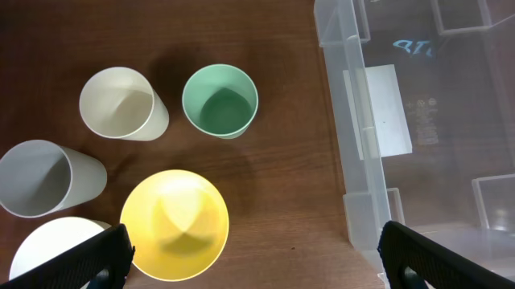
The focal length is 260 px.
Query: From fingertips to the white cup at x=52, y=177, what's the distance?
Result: 33.3 cm
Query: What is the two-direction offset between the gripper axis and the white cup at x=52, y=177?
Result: left 25.1 cm, down 10.2 cm
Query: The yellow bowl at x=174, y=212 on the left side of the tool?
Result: yes
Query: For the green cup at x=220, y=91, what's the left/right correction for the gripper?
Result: left 4.8 cm
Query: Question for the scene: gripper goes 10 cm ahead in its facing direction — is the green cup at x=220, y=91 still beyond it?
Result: yes
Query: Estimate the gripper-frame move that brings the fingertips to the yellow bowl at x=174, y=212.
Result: left 10.7 cm, down 15.0 cm, forward 18.9 cm
